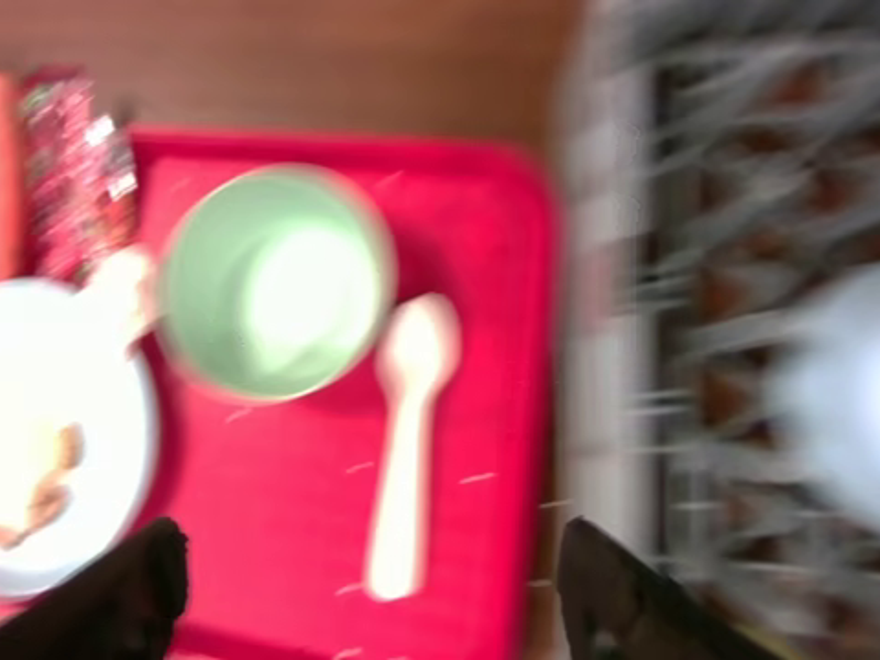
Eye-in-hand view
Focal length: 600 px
Operator: Would a move to the left bring the gripper in line with the plate seen at <19, 321>? Yes or no?
Robot: Yes.
Operator: How far left or right should I steer the arm to line up with the red tray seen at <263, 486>?
Robot: Left by 6.2 cm.
Operator: Estimate how much forward motion is left before the fingertips come level with the plate seen at <19, 321>.
Robot: 25.9 cm.
